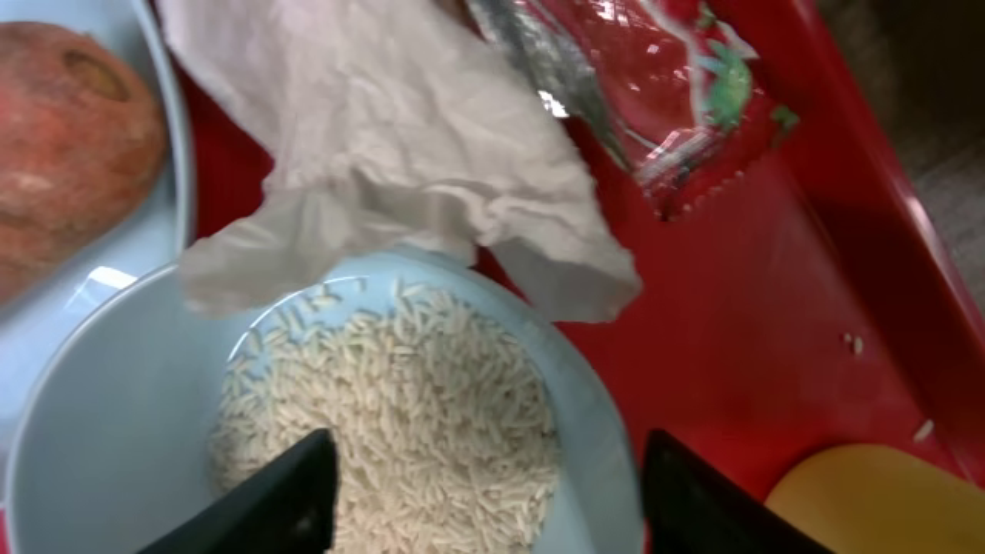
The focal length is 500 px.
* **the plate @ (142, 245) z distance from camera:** 12.2 cm
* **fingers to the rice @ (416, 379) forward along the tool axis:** 2.6 cm
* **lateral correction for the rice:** 1.8 cm to the left
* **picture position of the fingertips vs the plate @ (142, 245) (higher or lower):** lower
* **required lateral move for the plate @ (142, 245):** left
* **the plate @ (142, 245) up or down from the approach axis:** up
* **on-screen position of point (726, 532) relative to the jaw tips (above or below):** below
